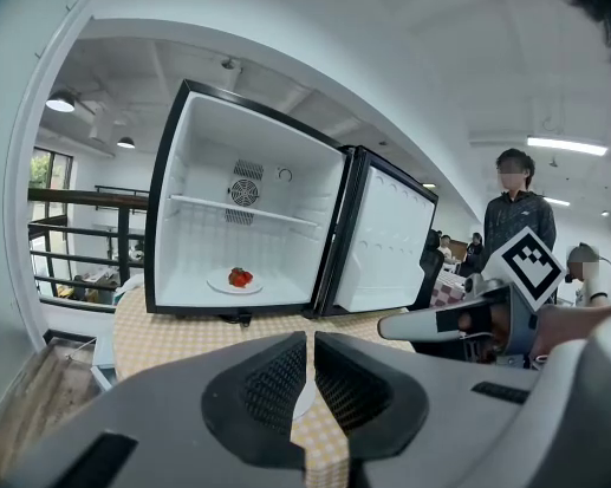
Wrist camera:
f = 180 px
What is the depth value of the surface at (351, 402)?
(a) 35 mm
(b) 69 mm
b
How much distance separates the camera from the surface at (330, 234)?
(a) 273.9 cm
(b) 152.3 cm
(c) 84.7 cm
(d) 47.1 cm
d
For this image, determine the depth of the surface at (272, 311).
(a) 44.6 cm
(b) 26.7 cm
a
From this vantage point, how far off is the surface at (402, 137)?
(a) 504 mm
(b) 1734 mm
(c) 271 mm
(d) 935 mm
b
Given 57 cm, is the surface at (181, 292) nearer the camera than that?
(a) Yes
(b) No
a
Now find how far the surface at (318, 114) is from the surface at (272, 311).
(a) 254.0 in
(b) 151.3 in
b
